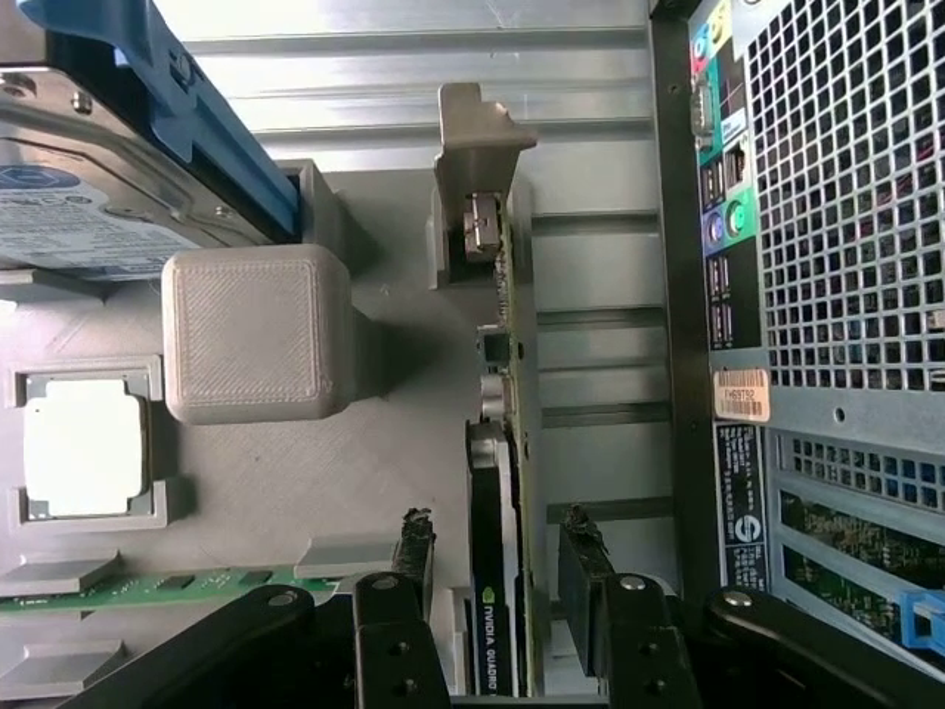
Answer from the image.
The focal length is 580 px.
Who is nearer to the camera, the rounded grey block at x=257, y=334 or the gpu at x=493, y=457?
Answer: I'd say the rounded grey block.
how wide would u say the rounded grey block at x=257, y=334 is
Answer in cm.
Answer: Close to 3.0 centimeters.
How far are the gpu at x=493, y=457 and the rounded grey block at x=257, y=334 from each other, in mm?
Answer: ~85 millimeters
